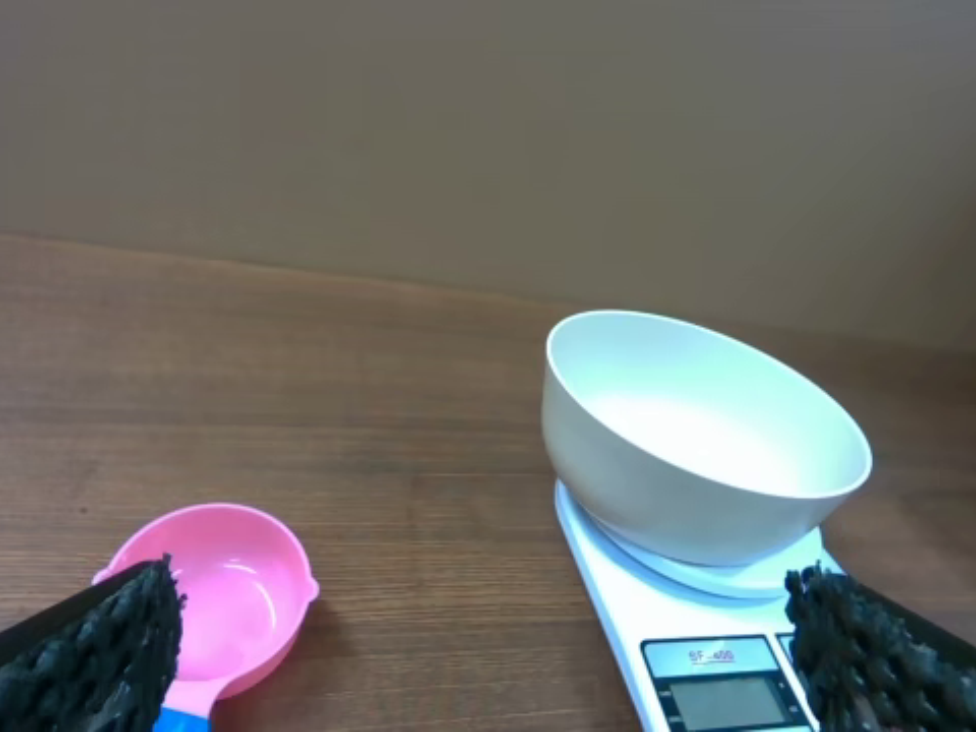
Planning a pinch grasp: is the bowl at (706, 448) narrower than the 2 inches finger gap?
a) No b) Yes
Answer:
a
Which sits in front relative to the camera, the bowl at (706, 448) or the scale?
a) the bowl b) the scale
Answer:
b
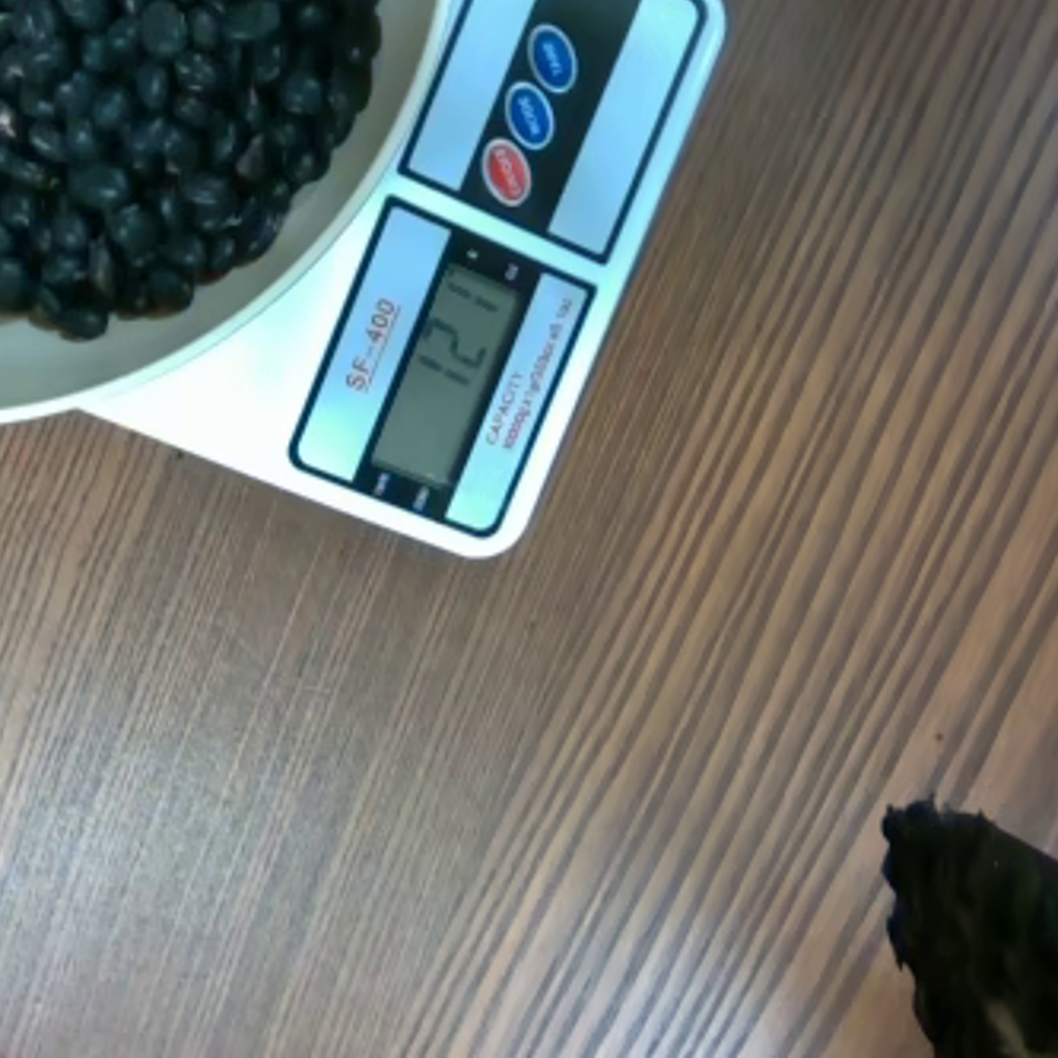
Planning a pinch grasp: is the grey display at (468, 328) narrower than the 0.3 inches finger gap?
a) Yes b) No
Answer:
b
